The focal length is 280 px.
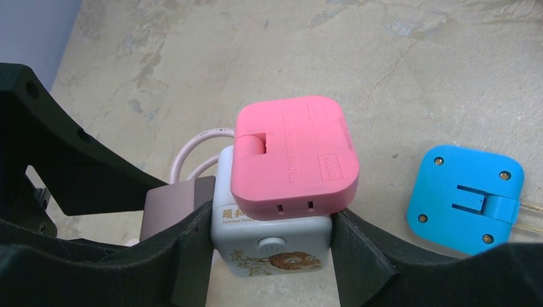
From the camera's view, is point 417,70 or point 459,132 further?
point 417,70

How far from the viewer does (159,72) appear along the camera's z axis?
1.233ft

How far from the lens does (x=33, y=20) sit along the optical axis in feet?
1.67

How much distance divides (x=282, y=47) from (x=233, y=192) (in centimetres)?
21.4

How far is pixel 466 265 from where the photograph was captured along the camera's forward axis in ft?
0.15

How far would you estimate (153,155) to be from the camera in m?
0.35

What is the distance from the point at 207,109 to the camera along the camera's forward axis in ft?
1.04

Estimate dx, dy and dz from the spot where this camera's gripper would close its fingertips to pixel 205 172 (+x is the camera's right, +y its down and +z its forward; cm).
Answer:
(-7.4, -1.0, 15.0)

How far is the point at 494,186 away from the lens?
0.17 meters

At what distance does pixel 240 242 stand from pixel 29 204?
11.5cm

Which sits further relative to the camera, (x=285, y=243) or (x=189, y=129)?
(x=189, y=129)

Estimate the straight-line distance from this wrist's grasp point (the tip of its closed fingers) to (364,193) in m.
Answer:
0.10

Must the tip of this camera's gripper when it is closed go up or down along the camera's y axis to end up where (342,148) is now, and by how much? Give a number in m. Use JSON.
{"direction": "up", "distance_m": 0.030}

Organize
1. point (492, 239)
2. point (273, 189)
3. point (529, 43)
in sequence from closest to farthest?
point (273, 189) → point (492, 239) → point (529, 43)

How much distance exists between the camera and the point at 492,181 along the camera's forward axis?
16.8cm

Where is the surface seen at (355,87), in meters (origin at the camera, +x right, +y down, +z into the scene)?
(0.068, -0.060, 0.239)

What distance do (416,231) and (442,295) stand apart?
0.478ft

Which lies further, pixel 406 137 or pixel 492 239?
pixel 406 137

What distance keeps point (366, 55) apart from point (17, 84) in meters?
0.23

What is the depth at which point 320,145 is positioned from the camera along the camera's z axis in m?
0.12

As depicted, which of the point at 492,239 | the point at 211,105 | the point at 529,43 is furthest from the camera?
the point at 211,105

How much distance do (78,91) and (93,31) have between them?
0.12 meters

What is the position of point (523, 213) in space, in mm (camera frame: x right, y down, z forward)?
(153, 35, 170)

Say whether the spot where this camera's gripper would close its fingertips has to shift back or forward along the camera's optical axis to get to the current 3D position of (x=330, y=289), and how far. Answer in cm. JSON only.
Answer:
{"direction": "forward", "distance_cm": 6.7}

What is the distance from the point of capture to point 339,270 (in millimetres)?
130

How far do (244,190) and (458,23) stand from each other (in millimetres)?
214

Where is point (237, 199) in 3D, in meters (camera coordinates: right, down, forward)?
(-0.017, 0.018, 0.117)
